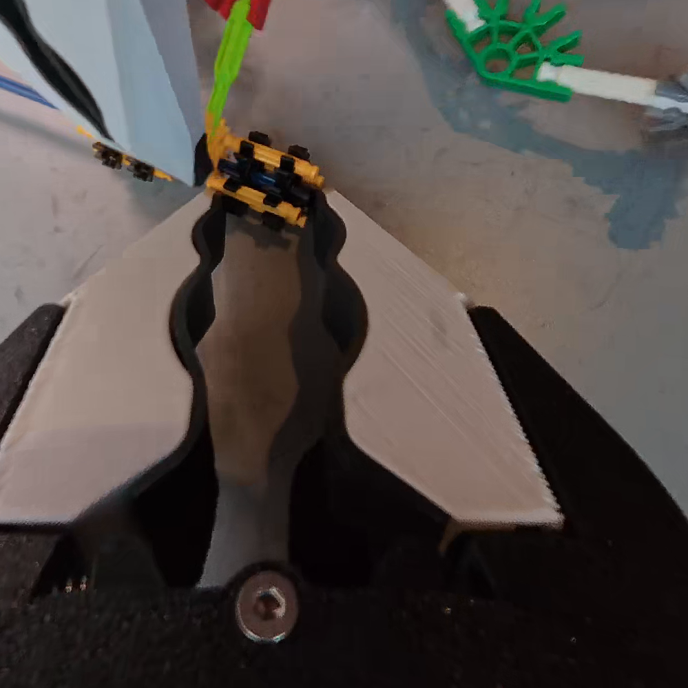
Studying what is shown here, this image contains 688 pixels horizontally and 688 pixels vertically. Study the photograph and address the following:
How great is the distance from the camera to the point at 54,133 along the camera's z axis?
152 mm

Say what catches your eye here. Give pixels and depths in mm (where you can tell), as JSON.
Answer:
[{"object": "grey table", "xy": [547, 344]}, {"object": "lime-green stick", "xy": [230, 58], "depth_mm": 123}, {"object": "yellow-and-black connector", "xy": [266, 181], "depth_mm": 132}]

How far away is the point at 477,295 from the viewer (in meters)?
0.15

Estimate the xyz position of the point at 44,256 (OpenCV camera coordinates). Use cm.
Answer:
(-8.7, -2.6, 14.8)

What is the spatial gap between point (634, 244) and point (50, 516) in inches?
5.79

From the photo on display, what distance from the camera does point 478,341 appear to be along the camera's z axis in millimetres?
93

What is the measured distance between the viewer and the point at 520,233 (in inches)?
5.98

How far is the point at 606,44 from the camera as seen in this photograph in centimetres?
15.8

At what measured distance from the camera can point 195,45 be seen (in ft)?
0.51

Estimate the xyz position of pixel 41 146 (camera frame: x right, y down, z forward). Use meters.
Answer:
(-0.093, -0.061, 0.152)

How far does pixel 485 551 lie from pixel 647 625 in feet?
0.05

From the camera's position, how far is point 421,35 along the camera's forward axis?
15.8 centimetres

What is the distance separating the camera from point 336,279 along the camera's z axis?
0.352ft
